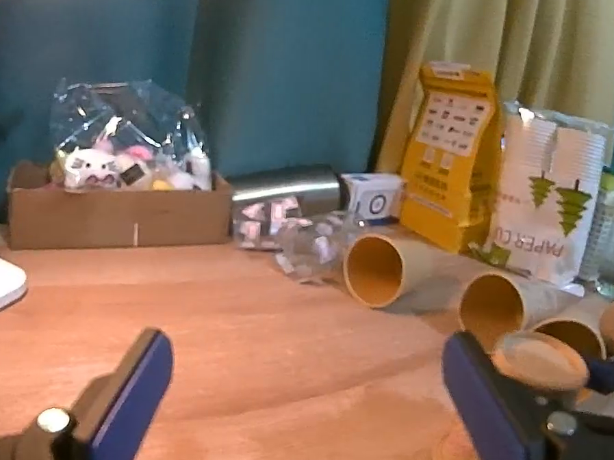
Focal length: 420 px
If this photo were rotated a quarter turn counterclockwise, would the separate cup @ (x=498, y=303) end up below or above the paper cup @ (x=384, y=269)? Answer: above
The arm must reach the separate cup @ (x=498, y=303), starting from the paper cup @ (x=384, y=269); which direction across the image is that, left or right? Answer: right
